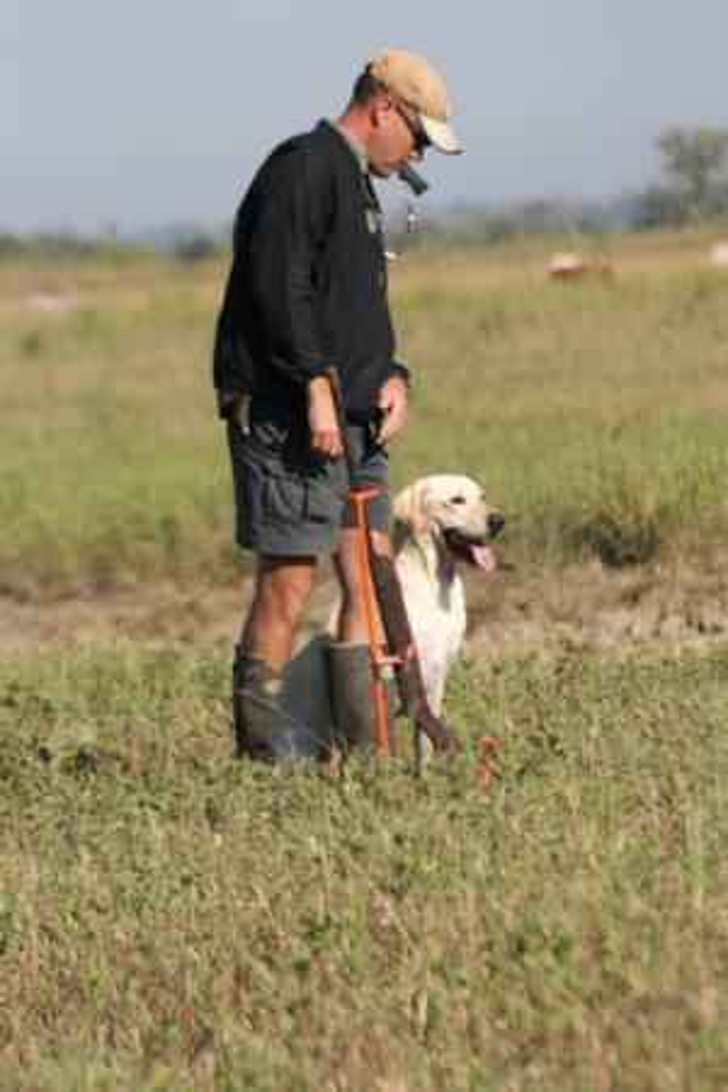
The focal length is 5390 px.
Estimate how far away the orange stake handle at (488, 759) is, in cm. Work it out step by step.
Endpoints: (491, 737), (485, 787)
True size ≈ 12.7 cm
Apparent size = sqrt((491 - 485)^2 + (787 - 737)^2) = 50 px
Distance from the camera = focal length * true size / apparent size = 5390 * 12.7 / 50 = 1369.1 cm
